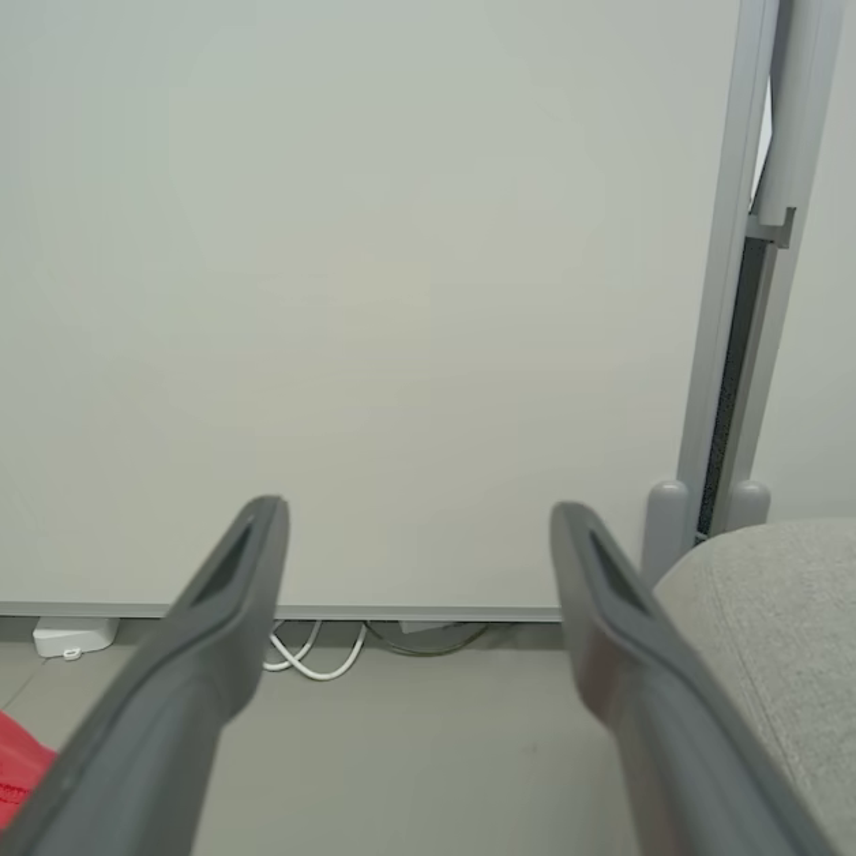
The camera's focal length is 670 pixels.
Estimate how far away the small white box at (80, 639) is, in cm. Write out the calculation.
Physical span ≈ 9.5 cm
Edge pixels: (34, 639), (113, 639)
Apparent span = 113 - 34 = 79 px
Depth = focal length × physical span / apparent span = 670 × 9.5 / 79 = 80.6 cm
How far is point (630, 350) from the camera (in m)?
0.615
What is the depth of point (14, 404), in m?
0.687
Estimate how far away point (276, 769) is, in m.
0.673
